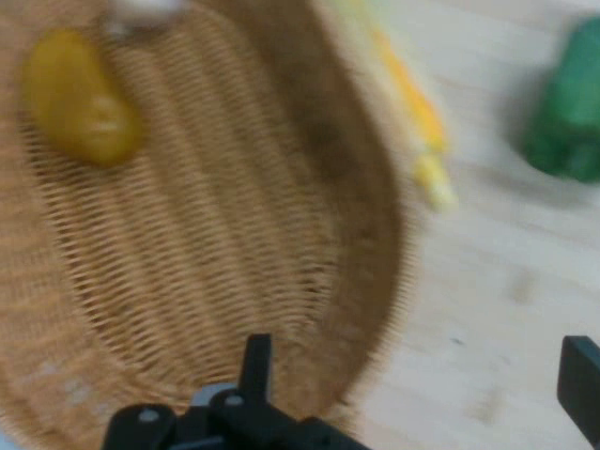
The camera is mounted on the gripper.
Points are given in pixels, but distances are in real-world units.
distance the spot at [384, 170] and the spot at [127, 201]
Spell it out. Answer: seventeen centimetres
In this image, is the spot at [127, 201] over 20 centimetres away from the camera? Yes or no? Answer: yes
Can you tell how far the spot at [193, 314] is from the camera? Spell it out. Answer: forty centimetres
